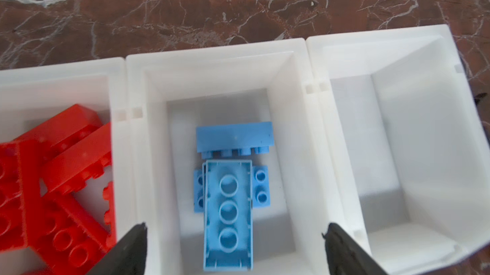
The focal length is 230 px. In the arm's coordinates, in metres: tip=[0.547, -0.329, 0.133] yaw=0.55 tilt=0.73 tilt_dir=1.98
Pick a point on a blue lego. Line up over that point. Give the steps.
Blue lego: at (229, 215)
Going straight down, the gripper lands at: (223, 214)
Gap right in the image ≈ 0.005 m
Gap up in the image ≈ -0.002 m
Image right, in the arm's axes = (cos(yaw), sin(yaw)) = (cos(0.55), sin(0.55)) = (0.853, 0.523)
Image up, in the arm's axes = (-sin(yaw), cos(yaw)) = (-0.523, 0.853)
Move = gap right * image right + gap up * image up = 0.005 * (0.853, 0.523) + (-0.002) * (-0.523, 0.853) = (0.005, 0.001) m
Target = tip + move = (0.547, -0.329) + (0.005, 0.001) = (0.552, -0.328) m
Distance to move = sqrt(0.005^2 + 0.001^2) = 0.005 m
Lined up to begin with (within 0.02 m)? 0.005 < 0.02, so yes
